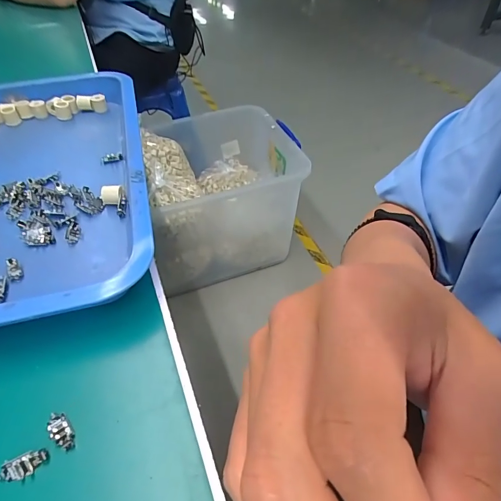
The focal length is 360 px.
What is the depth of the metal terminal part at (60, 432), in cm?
22.8
